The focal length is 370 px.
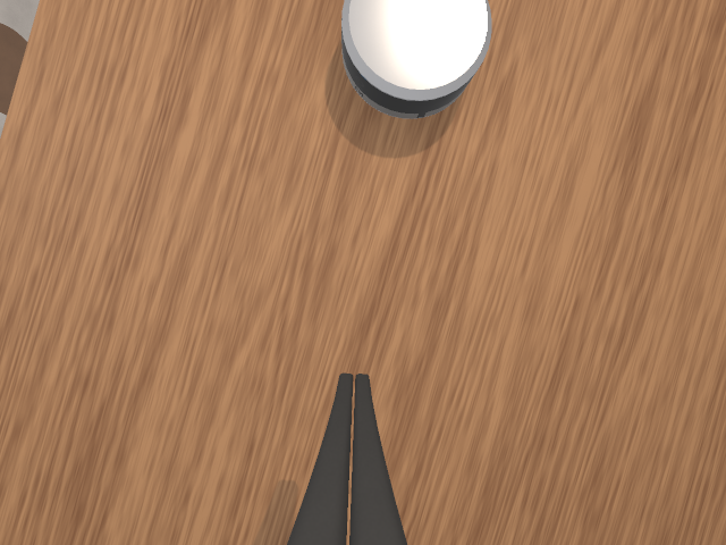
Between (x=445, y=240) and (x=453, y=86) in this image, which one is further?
(x=445, y=240)

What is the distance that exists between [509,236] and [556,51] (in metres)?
0.125

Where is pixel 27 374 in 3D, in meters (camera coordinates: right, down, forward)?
(-0.210, 0.064, 0.234)

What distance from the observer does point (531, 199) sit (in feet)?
0.807

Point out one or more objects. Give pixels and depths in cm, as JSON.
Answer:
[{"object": "can", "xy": [413, 51], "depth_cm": 20.6}]

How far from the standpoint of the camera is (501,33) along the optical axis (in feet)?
0.797

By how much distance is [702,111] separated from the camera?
250 mm

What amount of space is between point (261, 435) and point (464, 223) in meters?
0.190

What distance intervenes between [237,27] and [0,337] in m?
0.244

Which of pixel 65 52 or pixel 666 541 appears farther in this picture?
pixel 666 541

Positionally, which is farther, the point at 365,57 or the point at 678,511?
the point at 678,511

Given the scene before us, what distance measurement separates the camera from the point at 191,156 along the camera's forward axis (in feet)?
0.773

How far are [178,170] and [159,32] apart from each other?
0.283ft

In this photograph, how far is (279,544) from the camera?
24.3 centimetres

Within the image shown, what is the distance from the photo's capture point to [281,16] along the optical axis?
0.236 m

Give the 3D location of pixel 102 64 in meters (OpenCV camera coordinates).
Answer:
(-0.162, -0.129, 0.232)

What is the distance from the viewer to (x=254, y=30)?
23.6 centimetres

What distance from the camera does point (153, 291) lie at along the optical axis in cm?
23.6
